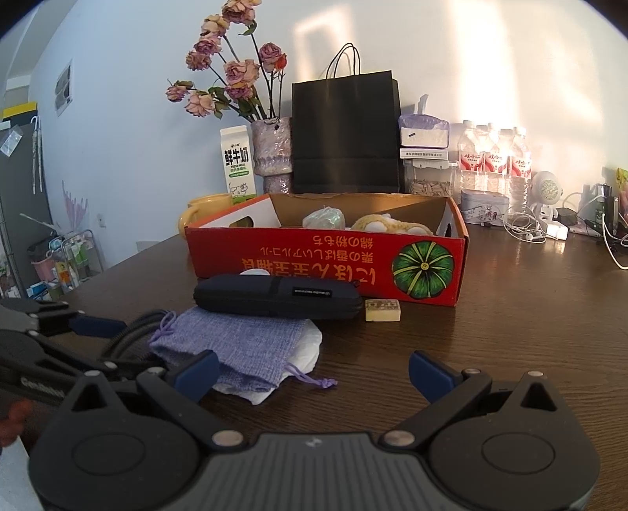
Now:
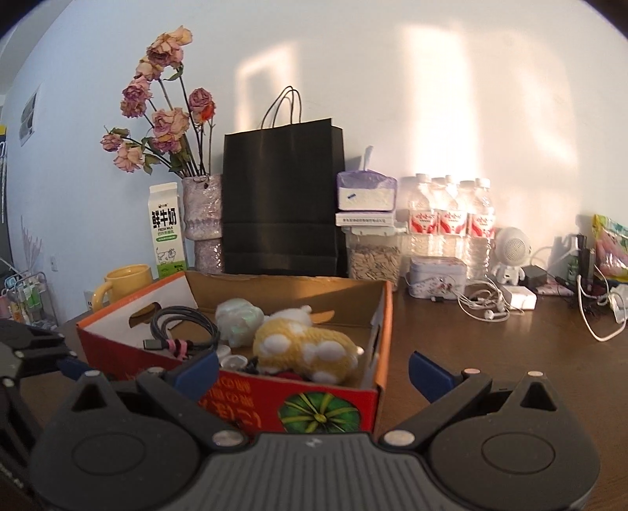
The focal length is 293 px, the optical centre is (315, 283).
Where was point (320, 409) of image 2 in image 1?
[425, 257]
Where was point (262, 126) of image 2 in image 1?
[326, 76]
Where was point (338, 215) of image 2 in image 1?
[401, 150]
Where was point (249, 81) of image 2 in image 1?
[308, 38]
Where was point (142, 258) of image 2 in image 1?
hidden
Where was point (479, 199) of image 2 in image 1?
[517, 145]
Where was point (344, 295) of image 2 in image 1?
[414, 208]
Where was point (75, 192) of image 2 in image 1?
[126, 148]
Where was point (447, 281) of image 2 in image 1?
[493, 209]
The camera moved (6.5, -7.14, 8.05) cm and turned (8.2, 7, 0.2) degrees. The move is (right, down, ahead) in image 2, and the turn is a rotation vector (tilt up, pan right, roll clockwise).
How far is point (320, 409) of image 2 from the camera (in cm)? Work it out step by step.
In image 1: (425, 257)
Lens distortion: too large to triangulate
Depth ≈ 18.3 cm
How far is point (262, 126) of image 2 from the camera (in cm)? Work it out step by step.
In image 1: (326, 76)
Lens distortion: too large to triangulate
Depth ≈ 62.9 cm
